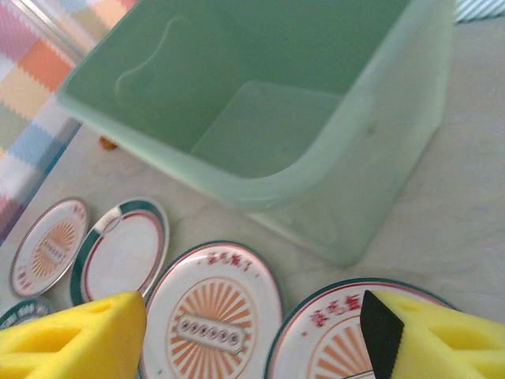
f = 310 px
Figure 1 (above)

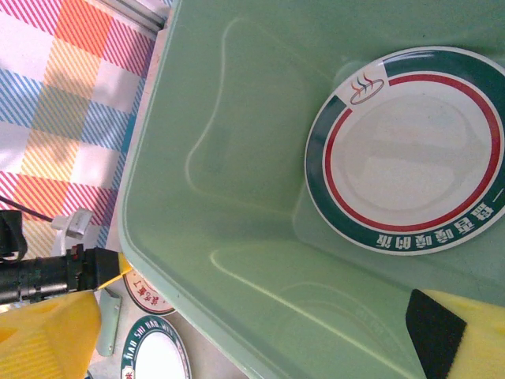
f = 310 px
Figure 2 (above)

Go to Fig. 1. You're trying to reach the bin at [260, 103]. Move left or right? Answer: right
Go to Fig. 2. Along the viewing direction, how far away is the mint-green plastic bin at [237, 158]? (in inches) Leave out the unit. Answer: 10.9
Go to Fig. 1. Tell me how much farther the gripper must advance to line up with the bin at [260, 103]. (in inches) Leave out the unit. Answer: 16.3
